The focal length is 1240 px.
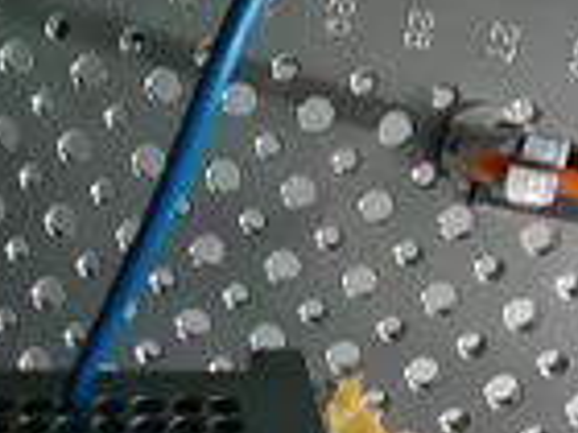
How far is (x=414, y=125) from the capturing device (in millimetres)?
322

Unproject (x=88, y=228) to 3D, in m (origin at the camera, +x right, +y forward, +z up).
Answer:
(-0.053, 0.326, -0.003)

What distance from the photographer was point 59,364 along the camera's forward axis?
33.1 centimetres

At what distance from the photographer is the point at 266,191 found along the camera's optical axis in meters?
0.324

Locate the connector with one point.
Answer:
(117, 422)

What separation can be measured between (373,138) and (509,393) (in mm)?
74

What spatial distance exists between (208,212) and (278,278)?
0.083ft

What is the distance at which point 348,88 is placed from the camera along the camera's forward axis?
32.2cm

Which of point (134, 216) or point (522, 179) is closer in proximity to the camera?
point (522, 179)

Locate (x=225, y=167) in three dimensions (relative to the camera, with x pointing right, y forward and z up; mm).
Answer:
(-16, 324, 13)

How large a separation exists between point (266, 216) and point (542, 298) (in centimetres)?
7.2

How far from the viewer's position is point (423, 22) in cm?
32.0

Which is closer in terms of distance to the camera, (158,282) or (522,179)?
(522,179)

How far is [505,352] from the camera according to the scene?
0.327 metres

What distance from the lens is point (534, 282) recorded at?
32.6cm

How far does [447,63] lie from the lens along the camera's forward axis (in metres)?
0.321

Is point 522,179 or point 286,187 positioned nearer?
point 522,179

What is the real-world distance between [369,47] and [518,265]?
66 millimetres
